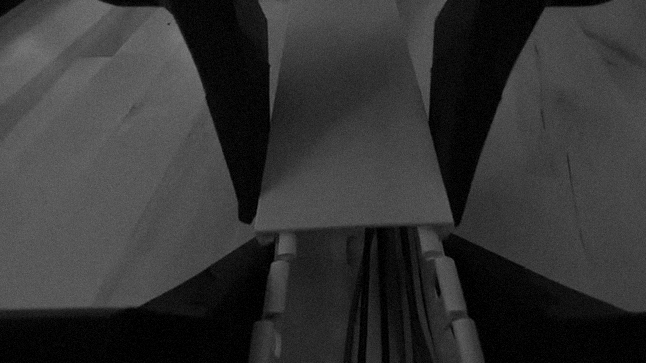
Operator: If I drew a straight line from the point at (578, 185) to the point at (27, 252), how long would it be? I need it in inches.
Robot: 10.2 inches
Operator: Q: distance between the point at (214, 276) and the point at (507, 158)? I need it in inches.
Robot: 5.8 inches
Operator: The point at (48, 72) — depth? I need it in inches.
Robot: 9.2 inches
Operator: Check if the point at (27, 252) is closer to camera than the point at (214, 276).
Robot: nope
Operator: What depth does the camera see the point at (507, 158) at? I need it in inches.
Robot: 6.3 inches
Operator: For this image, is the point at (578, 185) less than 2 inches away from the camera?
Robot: nope
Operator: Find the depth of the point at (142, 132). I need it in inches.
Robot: 7.5 inches
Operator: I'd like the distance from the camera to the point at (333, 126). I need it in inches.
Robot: 4.0 inches
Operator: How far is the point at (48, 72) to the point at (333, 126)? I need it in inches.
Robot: 9.9 inches
